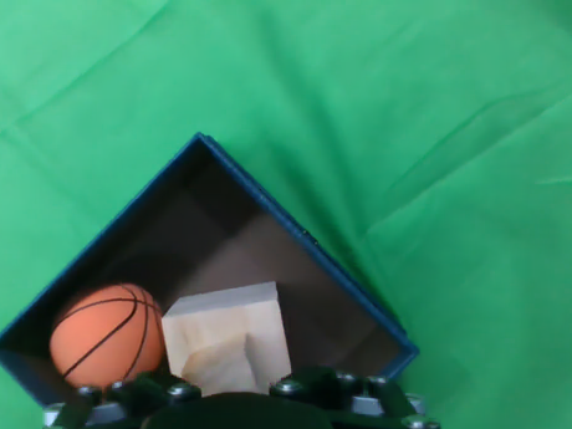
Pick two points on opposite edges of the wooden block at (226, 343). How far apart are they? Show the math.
Real size ≈ 5.6 cm
Endpoints: (168, 354), (283, 334)
Apparent size = √((283 - 168)² + (354 - 334)²) = 117 px
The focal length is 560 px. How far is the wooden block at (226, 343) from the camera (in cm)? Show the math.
Distance = focal length × real size / apparent size = 560 × 5.6 / 117 = 26.8 cm
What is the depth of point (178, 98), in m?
0.332
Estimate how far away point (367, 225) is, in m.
0.332
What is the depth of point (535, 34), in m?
0.327
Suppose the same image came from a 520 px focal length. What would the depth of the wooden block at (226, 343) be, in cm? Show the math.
Distance = focal length × real size / apparent size = 520 × 5.6 / 117 = 24.9 cm
